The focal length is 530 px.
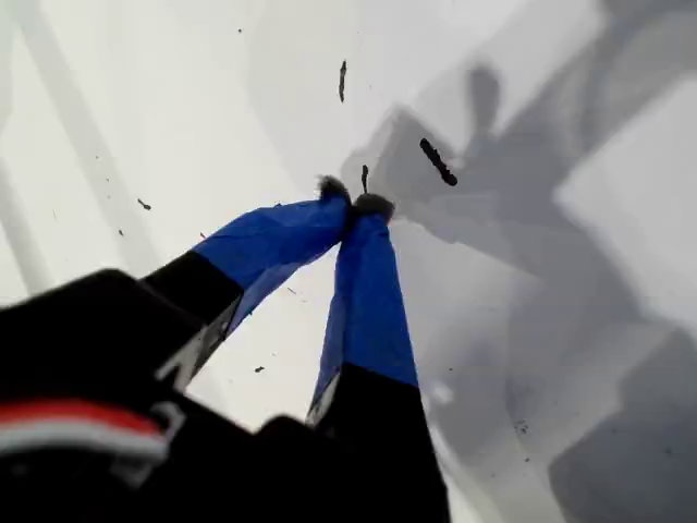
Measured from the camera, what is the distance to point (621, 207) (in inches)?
4.80

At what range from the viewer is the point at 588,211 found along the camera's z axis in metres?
0.127

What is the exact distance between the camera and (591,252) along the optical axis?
0.423ft
